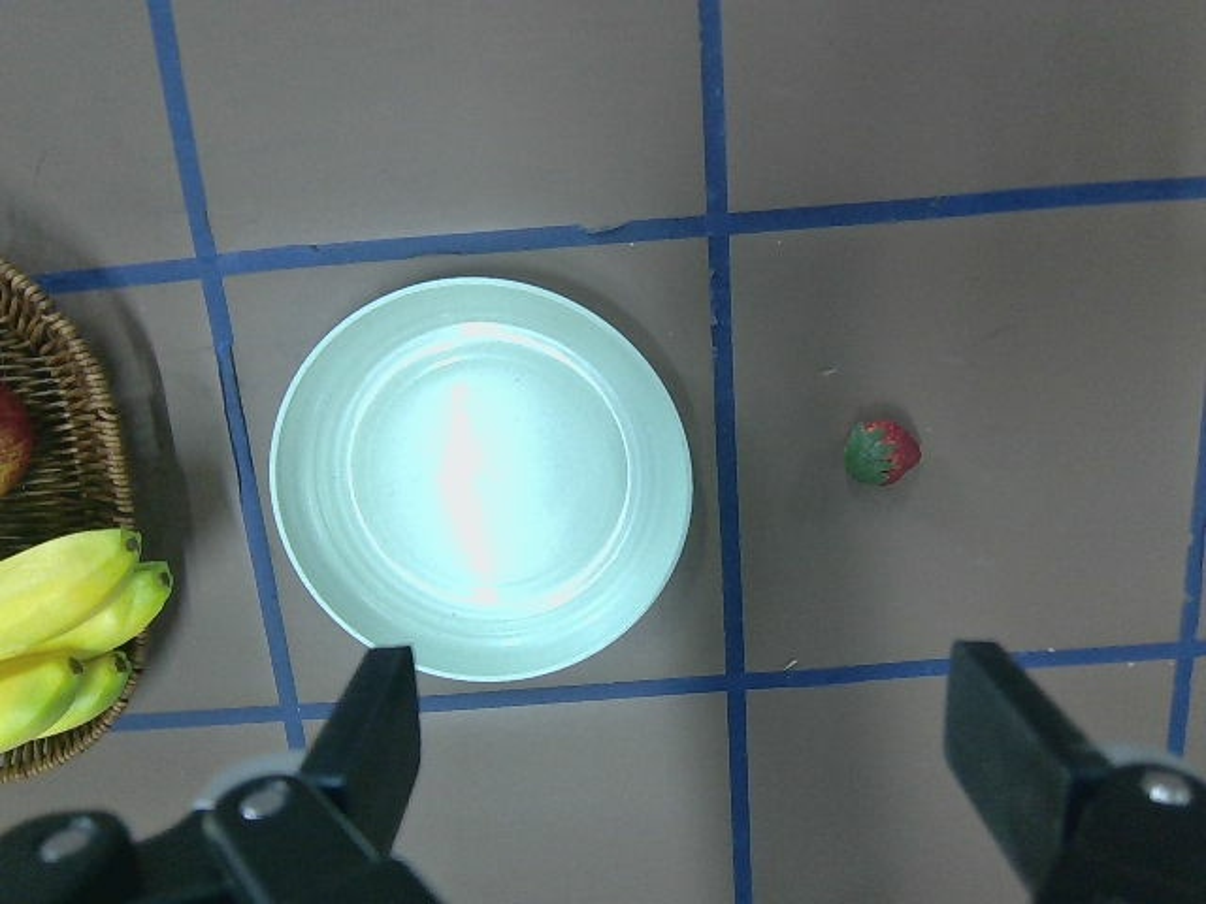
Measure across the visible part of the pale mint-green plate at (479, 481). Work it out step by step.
Physical size ≈ 19.7 cm
Opposite edges: (289, 391), (674, 565)
Size in pixels = √((674 - 289)² + (565 - 391)²) = 422 px
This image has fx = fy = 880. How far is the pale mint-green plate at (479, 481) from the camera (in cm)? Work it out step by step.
Depth = focal length · physical size / size in pixels = 880 · 19.7 / 422 = 41.1 cm
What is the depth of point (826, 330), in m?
0.421
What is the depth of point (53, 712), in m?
0.379
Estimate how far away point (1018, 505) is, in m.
0.444
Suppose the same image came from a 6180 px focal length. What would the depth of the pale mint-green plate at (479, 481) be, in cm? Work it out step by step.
Depth = focal length · physical size / size in pixels = 6180 · 19.7 / 422 = 288.5 cm
